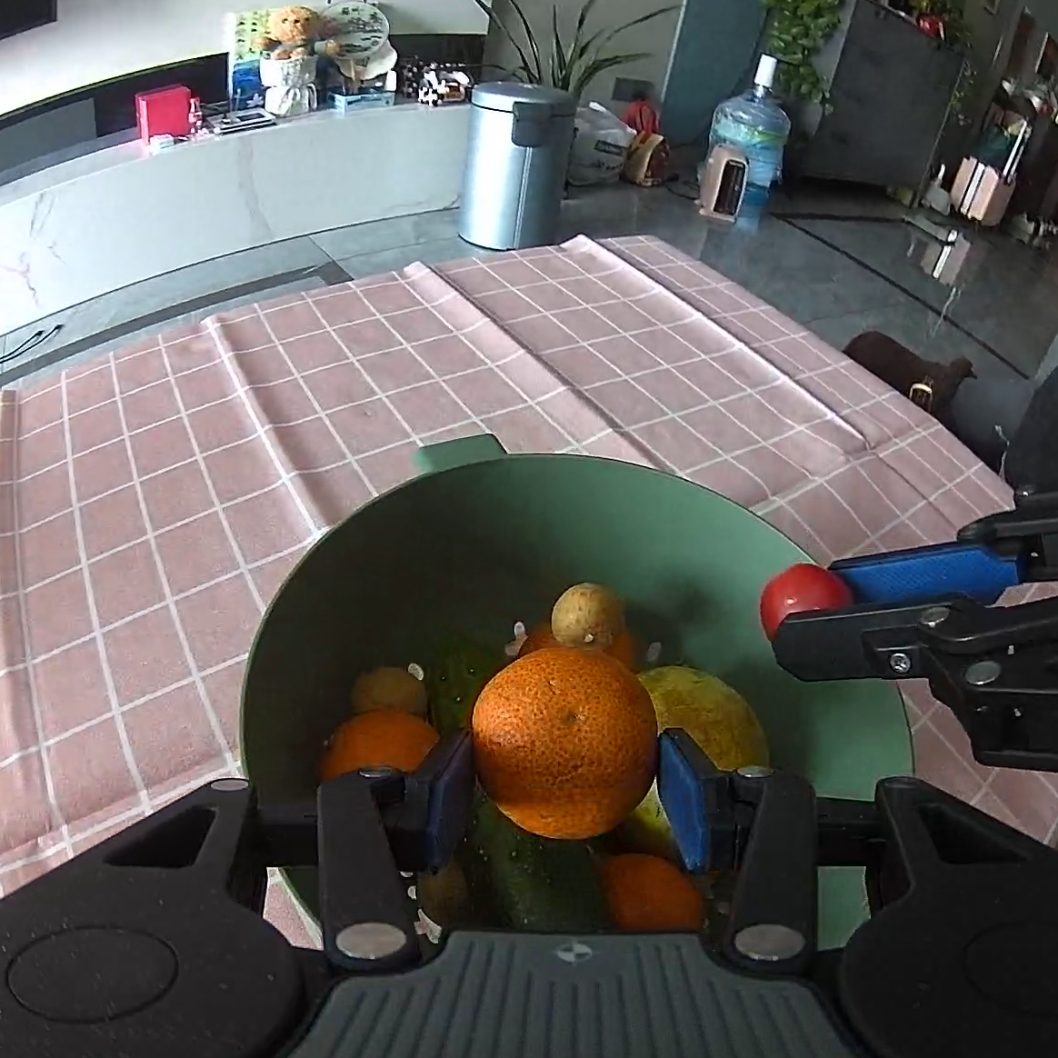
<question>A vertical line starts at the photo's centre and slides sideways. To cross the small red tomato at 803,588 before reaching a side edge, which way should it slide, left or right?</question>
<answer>Right.</answer>
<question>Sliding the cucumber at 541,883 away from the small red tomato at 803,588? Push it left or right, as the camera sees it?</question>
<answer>Left.</answer>
